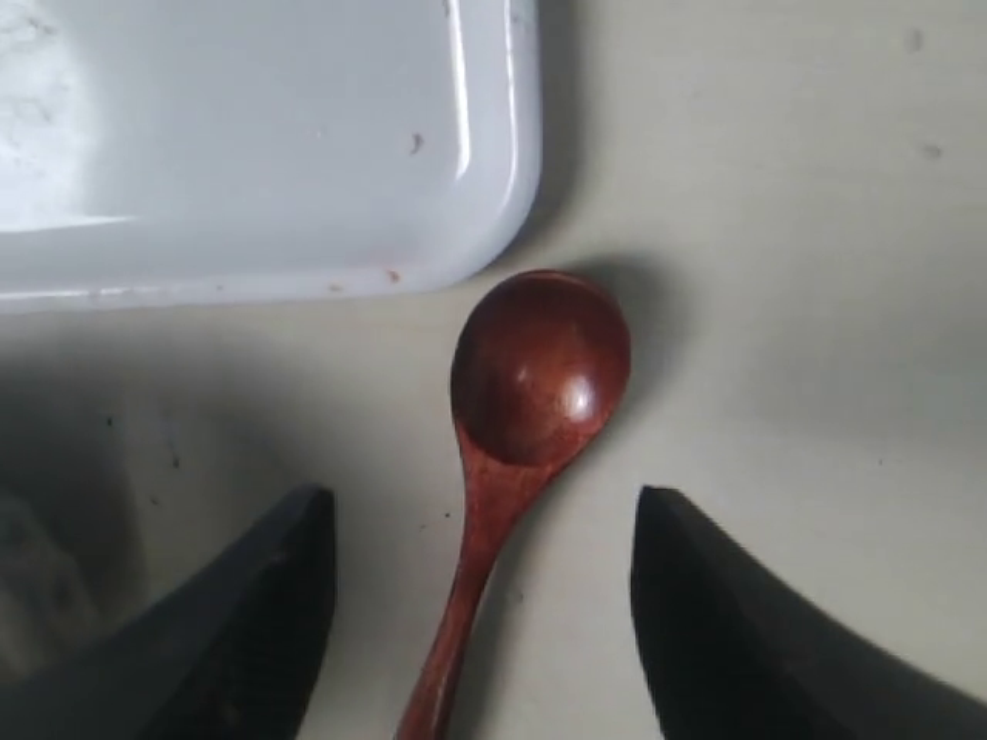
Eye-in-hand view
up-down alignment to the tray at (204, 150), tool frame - up by 5.1 cm
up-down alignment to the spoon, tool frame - up by 1.3 cm
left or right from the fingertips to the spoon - right
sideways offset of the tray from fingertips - left by 6.4 cm
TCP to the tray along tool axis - 7.8 cm
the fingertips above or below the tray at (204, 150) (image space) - below
